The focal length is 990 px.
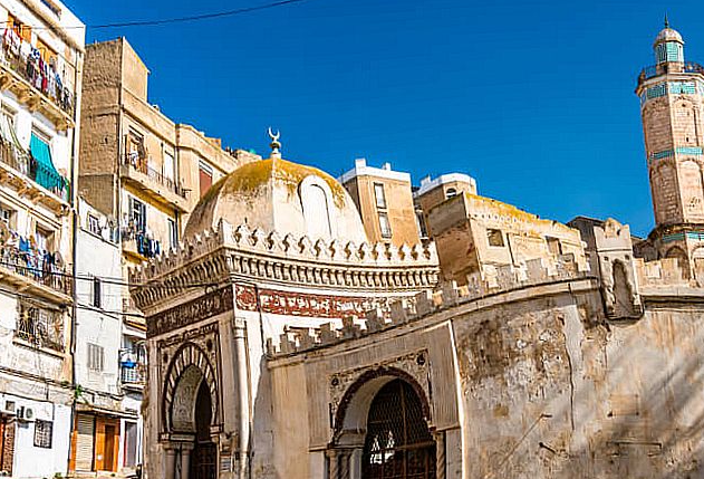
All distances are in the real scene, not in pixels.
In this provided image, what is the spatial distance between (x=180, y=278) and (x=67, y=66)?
12.4 meters

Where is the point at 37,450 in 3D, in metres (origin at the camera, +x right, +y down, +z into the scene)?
(-7.96, 5.36, 25.56)

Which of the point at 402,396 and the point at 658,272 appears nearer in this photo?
the point at 658,272

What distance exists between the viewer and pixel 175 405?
16747 millimetres

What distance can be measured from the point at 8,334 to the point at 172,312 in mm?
9219

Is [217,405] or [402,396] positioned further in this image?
[217,405]

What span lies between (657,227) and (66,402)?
16524mm

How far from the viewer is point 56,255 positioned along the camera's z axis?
2583 centimetres

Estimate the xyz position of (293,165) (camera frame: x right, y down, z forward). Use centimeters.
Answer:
(-100, -128, 1738)

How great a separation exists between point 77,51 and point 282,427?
1628 cm

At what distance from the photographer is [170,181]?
1338 inches

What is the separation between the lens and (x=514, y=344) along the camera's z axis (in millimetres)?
11033

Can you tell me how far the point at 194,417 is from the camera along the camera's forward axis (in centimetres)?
1680

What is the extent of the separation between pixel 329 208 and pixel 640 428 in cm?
833

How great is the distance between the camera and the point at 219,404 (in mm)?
15296

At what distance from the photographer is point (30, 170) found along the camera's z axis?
24.6 meters

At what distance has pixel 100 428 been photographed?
29.0m

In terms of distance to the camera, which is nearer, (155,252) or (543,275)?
(543,275)

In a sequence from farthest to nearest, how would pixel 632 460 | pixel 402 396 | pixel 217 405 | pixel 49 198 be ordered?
pixel 49 198
pixel 217 405
pixel 402 396
pixel 632 460

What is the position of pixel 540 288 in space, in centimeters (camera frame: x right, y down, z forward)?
(210, 55, 1091)

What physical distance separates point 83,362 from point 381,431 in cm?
1611

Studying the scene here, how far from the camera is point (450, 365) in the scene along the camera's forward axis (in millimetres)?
11650

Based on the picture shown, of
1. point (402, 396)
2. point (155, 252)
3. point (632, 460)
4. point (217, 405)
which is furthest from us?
point (155, 252)
